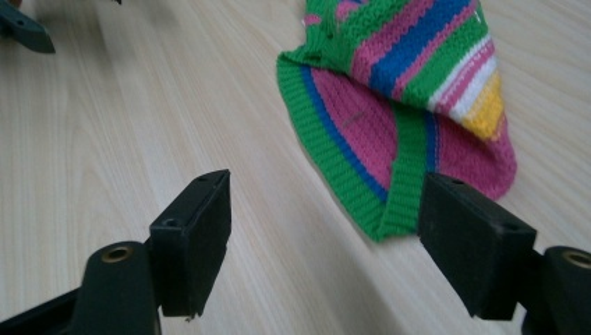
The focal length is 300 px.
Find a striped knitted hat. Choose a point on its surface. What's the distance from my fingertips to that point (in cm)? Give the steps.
Where the fingertips would meet: pixel (319, 185), depth ≈ 11.2 cm
Striped knitted hat: pixel (388, 78), depth ≈ 15.2 cm
Ahead = object depth - fingertip depth = 15.2 - 11.2 = 4.0 cm
Right of the fingertips ≈ 3.8 cm
Down from the fingertips ≈ -5.1 cm
Straight-line distance = √(ahead² + right² + down²) = √(4.0² + 3.8² + (-5.1)²) = 7.5 cm
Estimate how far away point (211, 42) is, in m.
0.245
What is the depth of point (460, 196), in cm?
7.8
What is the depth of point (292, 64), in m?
0.215
